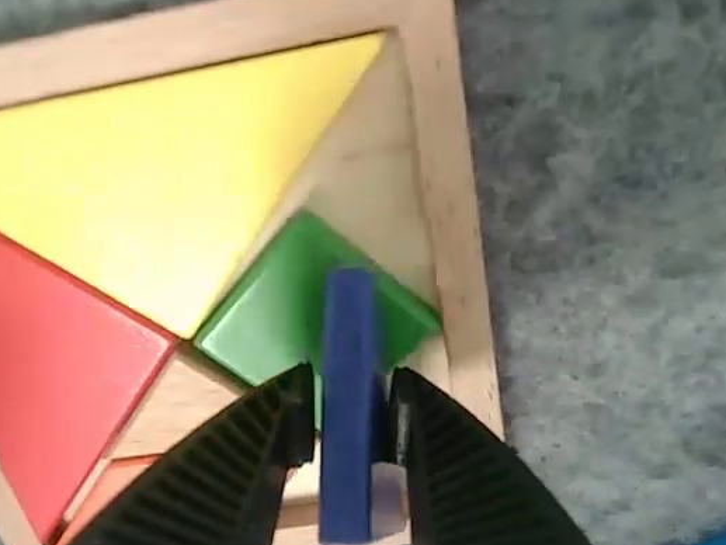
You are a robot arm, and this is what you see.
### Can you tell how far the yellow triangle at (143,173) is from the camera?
12.0 centimeters.

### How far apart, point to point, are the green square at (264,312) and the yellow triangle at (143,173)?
3.5 centimeters.

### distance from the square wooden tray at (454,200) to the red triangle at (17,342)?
9.6 centimeters.

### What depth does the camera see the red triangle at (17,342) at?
13.5 centimeters.

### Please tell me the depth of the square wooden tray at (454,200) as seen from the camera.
11.7 centimeters.

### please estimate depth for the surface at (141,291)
12.9 centimeters.

